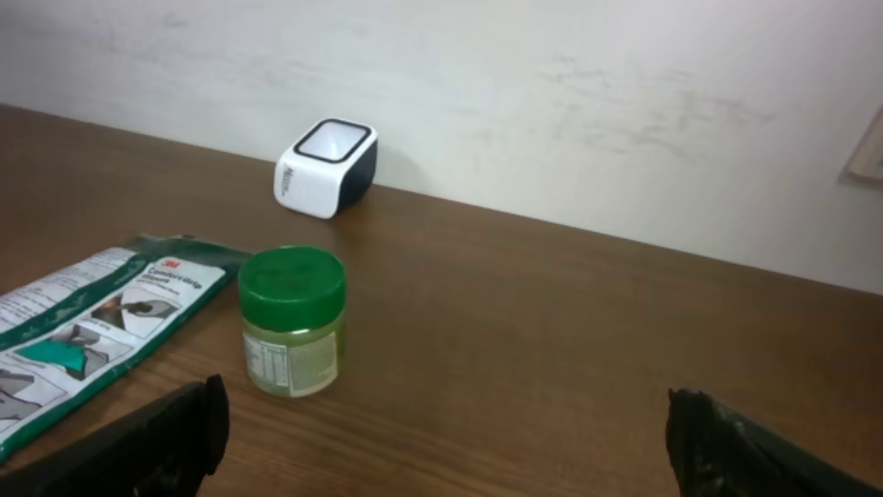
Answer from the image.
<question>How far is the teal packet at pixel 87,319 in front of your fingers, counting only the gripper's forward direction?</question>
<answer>19.2 cm</answer>
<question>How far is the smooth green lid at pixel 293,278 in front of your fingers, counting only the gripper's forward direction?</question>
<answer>17.3 cm</answer>
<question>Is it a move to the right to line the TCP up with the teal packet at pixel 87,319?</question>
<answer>nope</answer>
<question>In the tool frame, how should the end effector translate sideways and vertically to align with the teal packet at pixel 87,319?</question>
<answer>25.1 cm left, 10.7 cm down</answer>
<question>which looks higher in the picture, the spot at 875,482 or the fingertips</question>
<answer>the fingertips</answer>
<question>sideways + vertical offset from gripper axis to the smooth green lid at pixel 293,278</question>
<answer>9.1 cm left, 6.2 cm down</answer>
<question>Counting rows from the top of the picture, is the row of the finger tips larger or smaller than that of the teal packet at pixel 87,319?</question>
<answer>larger</answer>
